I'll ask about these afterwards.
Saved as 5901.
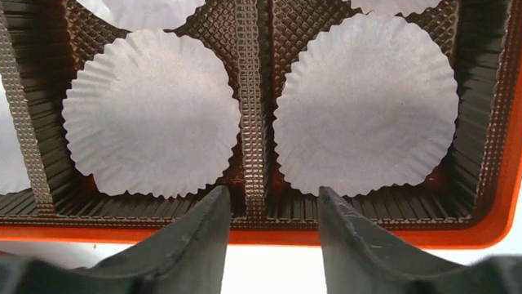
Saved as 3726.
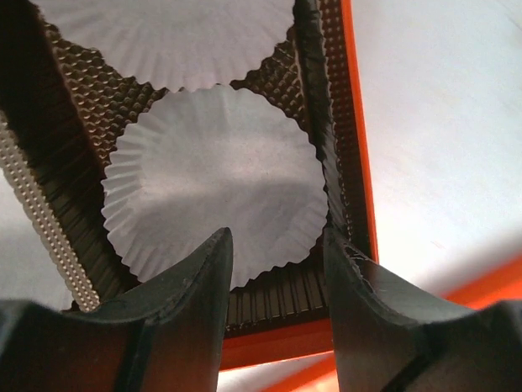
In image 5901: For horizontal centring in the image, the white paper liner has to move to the left.
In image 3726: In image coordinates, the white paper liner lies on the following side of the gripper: left.
